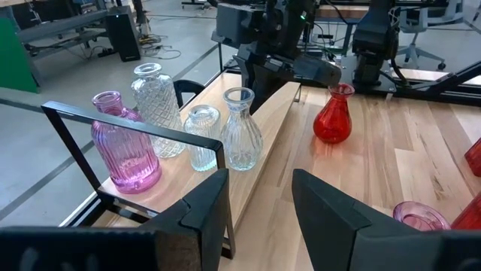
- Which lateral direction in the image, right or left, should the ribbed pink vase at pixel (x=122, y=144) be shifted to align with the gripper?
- right
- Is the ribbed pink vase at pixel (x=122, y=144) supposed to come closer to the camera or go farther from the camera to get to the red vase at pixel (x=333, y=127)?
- farther
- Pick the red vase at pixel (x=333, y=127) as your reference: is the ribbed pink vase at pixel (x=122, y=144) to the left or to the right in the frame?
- left
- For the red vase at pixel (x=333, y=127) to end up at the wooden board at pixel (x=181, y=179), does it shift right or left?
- left
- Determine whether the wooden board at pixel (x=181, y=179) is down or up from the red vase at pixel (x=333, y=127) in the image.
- down
